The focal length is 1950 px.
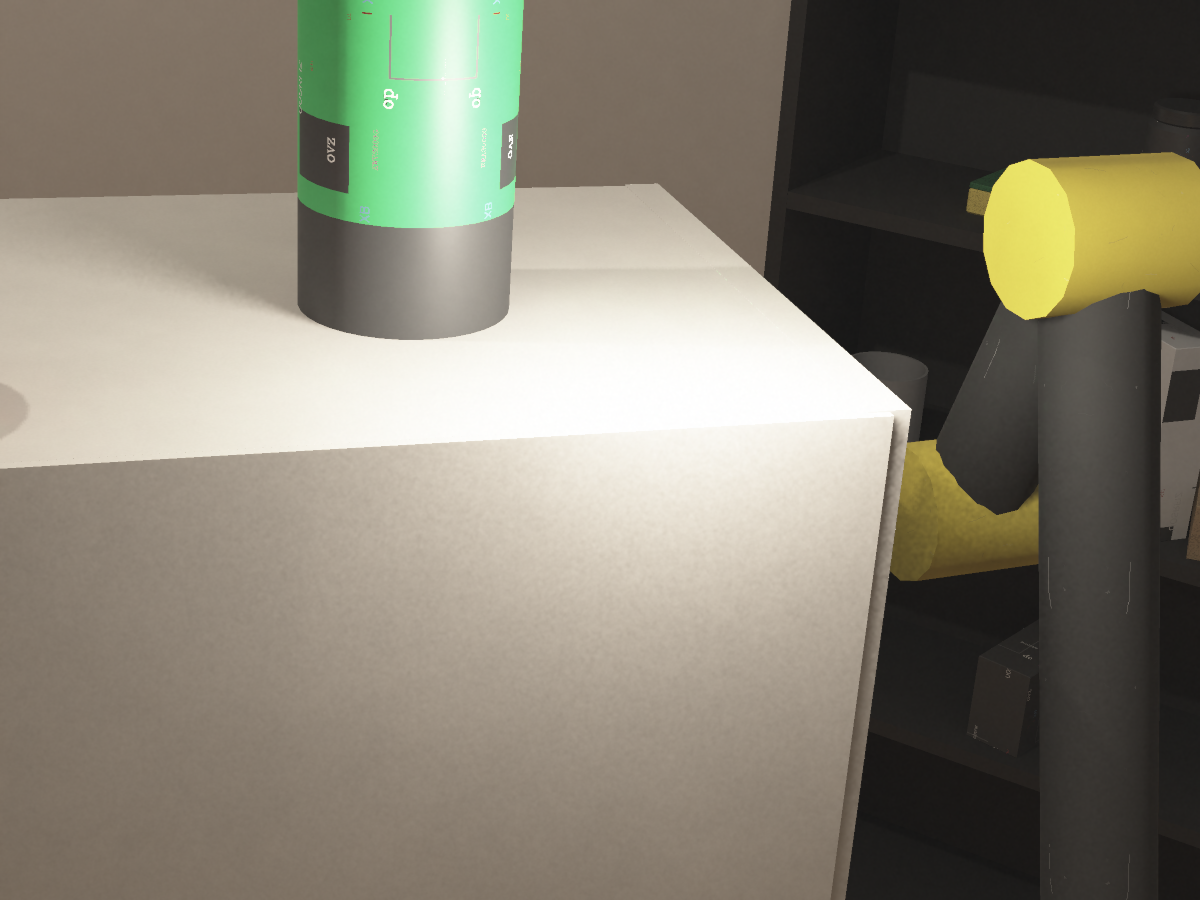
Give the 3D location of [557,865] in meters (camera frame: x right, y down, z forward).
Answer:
(-0.015, 0.142, 0.668)

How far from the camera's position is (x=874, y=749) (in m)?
2.486

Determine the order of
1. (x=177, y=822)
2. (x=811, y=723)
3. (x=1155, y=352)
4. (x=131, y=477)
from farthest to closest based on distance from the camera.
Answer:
(x=1155, y=352) > (x=811, y=723) > (x=177, y=822) > (x=131, y=477)

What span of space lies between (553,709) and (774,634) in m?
0.079

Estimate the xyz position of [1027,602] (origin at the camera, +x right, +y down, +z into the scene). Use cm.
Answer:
(50.4, 18.0, 230.6)

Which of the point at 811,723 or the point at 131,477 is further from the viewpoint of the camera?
the point at 811,723

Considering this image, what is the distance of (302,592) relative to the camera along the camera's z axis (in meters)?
0.598

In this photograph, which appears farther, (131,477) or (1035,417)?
(1035,417)

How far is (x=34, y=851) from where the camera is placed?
1.992ft

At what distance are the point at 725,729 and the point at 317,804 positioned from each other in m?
0.140

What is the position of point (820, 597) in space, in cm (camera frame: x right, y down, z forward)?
(7.4, 4.9, 65.5)

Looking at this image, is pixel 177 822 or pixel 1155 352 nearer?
pixel 177 822

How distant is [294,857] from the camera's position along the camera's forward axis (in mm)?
636

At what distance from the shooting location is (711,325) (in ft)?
2.310

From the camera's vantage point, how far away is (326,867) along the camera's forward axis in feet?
2.103

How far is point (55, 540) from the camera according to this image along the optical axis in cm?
56.8

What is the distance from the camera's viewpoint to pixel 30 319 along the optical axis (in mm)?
666

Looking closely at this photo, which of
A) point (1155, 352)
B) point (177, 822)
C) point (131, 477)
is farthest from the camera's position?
point (1155, 352)

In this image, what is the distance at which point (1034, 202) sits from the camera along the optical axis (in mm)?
726

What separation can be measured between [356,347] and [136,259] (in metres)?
0.121

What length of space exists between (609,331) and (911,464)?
0.191 m

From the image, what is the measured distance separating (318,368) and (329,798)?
0.458 ft

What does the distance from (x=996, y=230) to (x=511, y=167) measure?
19.8 centimetres
